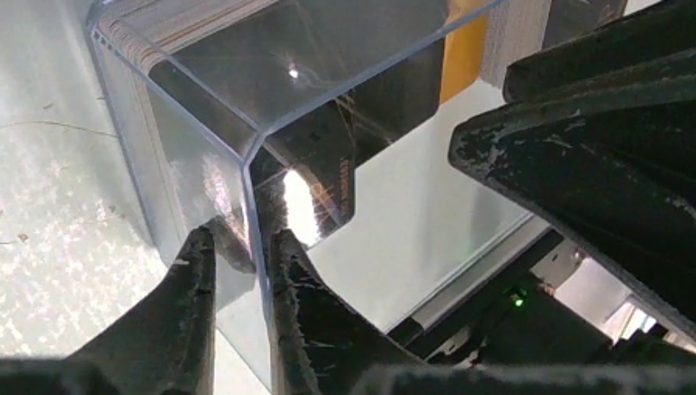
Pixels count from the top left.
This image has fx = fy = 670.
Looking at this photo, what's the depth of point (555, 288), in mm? 493
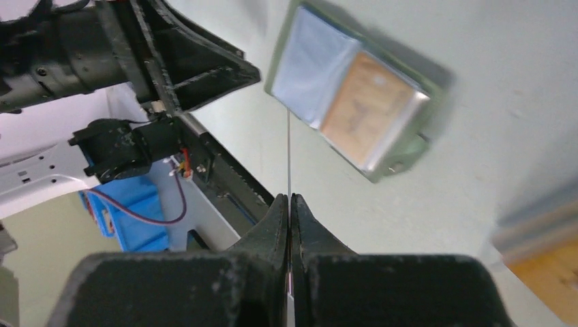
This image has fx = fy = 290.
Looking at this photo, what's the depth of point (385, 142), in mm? 244
